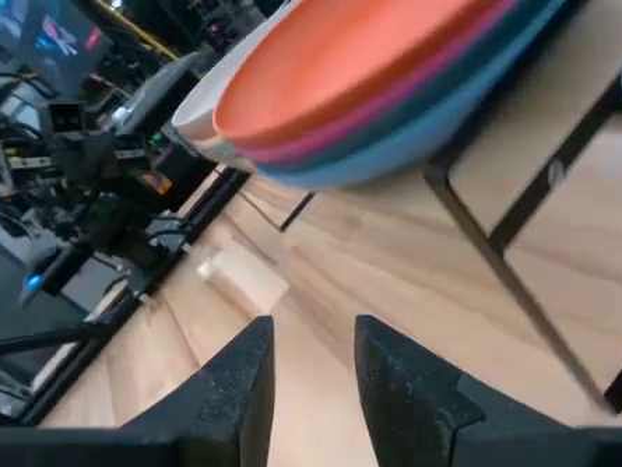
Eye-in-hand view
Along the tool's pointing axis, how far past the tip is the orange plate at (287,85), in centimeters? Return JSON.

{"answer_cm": 22}

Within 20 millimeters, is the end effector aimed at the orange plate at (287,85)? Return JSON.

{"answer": false}

